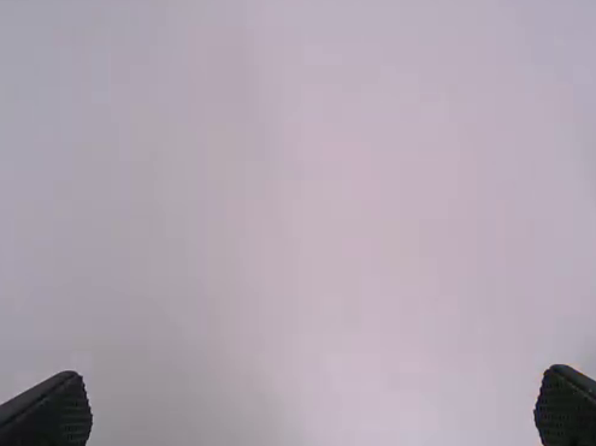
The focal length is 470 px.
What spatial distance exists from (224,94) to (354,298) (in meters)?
0.140

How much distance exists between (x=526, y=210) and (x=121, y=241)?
24.2 centimetres

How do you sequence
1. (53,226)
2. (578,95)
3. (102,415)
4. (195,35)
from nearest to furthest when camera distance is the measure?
(102,415), (53,226), (195,35), (578,95)

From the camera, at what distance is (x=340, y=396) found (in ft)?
0.755

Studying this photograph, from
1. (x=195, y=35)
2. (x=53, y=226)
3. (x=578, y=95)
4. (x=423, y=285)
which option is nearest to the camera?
(x=53, y=226)

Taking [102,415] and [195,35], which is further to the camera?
[195,35]

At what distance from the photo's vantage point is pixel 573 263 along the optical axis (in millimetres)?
288

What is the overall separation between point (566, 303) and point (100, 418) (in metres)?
0.261

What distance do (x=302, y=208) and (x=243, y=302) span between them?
6.2cm

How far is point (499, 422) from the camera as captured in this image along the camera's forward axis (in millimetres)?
242

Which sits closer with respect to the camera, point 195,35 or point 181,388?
point 181,388

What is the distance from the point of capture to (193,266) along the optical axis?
0.237 m

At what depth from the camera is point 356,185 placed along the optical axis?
0.901 ft

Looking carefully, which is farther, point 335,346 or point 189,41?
point 189,41

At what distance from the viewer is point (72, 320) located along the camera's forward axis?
0.216 metres

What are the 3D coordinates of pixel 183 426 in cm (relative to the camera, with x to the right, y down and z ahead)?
(-5.1, 9.1, 21.1)

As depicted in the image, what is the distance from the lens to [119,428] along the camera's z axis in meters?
0.205

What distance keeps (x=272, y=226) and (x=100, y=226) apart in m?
0.086

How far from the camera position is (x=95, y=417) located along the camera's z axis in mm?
205

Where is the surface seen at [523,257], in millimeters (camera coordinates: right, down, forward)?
(138, 21, 282)

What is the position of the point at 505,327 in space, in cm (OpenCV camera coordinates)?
(11.8, 6.0, 26.2)

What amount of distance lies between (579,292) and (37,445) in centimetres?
29.7

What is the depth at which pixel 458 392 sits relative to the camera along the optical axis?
0.798ft
